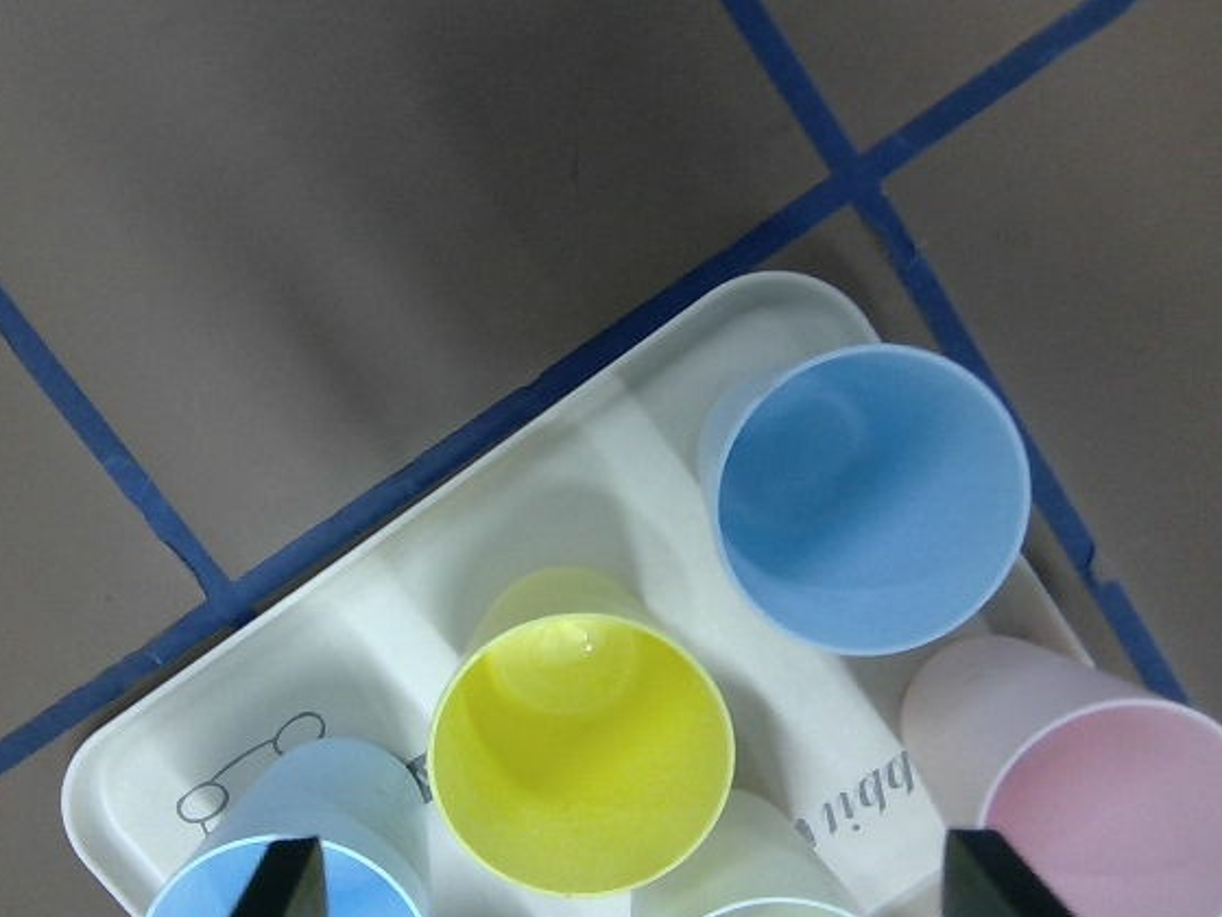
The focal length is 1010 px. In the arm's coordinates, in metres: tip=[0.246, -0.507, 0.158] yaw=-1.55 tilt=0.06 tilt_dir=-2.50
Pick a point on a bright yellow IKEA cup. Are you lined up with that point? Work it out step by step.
Bright yellow IKEA cup: pixel (581, 758)
Where the gripper would land: (573, 585)
Offset right in the image: about 0.000 m
Offset up in the image: about -0.047 m
Image right, in the arm's axes = (cos(yaw), sin(yaw)) = (cos(-1.55), sin(-1.55)) = (0.021, -1.000)
Image up, in the arm's axes = (-sin(yaw), cos(yaw)) = (1.000, 0.021)
Move = offset right * image right + offset up * image up = 0.000 * (0.021, -1.000) + (-0.047) * (1.000, 0.021) = (-0.047, -0.001) m
Goal = tip + move = (0.246, -0.507) + (-0.047, -0.001) = (0.199, -0.508) m
Length of the move = sqrt((-0.047)^2 + (-0.001)^2) = 0.047 m
Lined up (within 0.02 m)? 0.047 >= 0.02, so no
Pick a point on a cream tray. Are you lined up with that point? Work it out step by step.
Cream tray: pixel (132, 776)
Where the gripper would land: (573, 585)
Offset right in the image: about -0.148 m
Offset up in the image: about -0.061 m
Image right, in the arm's axes = (cos(yaw), sin(yaw)) = (cos(-1.55), sin(-1.55)) = (0.021, -1.000)
Image up, in the arm's axes = (-sin(yaw), cos(yaw)) = (1.000, 0.021)
Move = offset right * image right + offset up * image up = -0.148 * (0.021, -1.000) + (-0.061) * (1.000, 0.021) = (-0.064, 0.147) m
Goal = tip + move = (0.246, -0.507) + (-0.064, 0.147) = (0.182, -0.360) m
Length of the move = sqrt((-0.064)^2 + 0.147^2) = 0.160 m
Lined up (within 0.02 m)? 0.160 >= 0.02, so no
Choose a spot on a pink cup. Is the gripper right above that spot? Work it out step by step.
Pink cup: pixel (1087, 804)
Where the gripper would land: (573, 585)
Offset right in the image: about 0.152 m
Offset up in the image: about -0.061 m
Image right, in the arm's axes = (cos(yaw), sin(yaw)) = (cos(-1.55), sin(-1.55)) = (0.021, -1.000)
Image up, in the arm's axes = (-sin(yaw), cos(yaw)) = (1.000, 0.021)
Move = offset right * image right + offset up * image up = 0.152 * (0.021, -1.000) + (-0.061) * (1.000, 0.021) = (-0.058, -0.153) m
Goal = tip + move = (0.246, -0.507) + (-0.058, -0.153) = (0.188, -0.660) m
Length of the move = sqrt((-0.058)^2 + (-0.153)^2) = 0.164 m
Lined up (within 0.02 m)? 0.164 >= 0.02, so no
